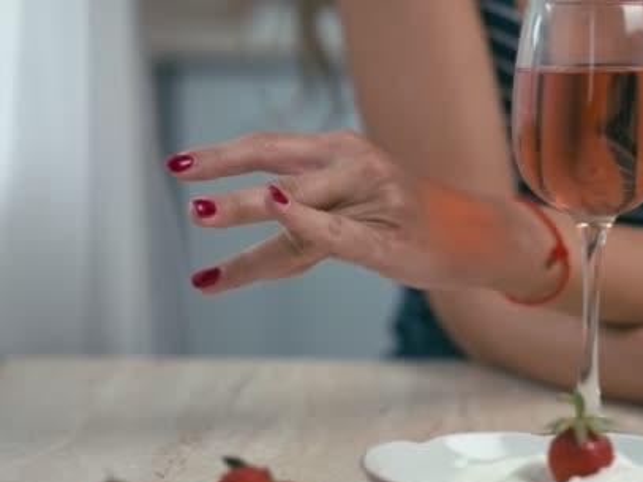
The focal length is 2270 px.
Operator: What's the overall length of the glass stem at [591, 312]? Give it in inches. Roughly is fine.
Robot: 4 inches
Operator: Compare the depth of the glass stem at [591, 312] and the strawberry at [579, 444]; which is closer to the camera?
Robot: The strawberry
